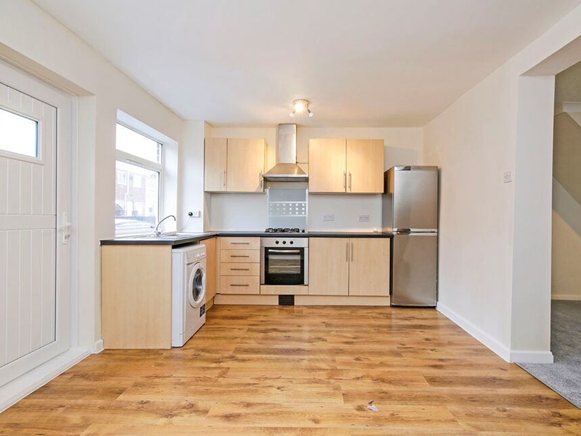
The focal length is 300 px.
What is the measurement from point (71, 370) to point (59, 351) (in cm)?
23

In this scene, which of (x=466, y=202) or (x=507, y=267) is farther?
(x=466, y=202)

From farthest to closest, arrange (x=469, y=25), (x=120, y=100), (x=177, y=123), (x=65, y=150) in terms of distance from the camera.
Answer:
1. (x=177, y=123)
2. (x=120, y=100)
3. (x=65, y=150)
4. (x=469, y=25)

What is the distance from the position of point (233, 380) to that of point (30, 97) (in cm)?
234

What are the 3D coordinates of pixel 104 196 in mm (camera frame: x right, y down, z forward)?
(-1558, -179, 2556)

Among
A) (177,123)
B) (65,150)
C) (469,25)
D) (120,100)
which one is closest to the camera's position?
(469,25)

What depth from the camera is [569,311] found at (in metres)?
3.59

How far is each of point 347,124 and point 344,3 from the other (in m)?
2.45

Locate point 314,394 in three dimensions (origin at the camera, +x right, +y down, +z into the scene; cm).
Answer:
(15, 110, 188)

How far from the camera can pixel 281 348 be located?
2561 mm

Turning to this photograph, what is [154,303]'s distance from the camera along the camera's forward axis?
8.43 feet

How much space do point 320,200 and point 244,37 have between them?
2606mm

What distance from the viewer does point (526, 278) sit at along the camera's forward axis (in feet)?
7.58

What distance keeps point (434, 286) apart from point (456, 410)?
7.25ft

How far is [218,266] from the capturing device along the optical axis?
3.89 meters

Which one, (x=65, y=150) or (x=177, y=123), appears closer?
(x=65, y=150)

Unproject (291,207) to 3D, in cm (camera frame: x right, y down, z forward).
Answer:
(2, -15, 443)

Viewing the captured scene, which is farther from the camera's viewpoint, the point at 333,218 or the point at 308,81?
the point at 333,218

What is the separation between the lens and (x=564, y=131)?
339 centimetres

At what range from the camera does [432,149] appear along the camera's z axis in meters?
3.99

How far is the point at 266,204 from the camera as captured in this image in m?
4.45

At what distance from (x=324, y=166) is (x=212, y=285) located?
2.12 m

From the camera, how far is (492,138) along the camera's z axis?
8.54 feet
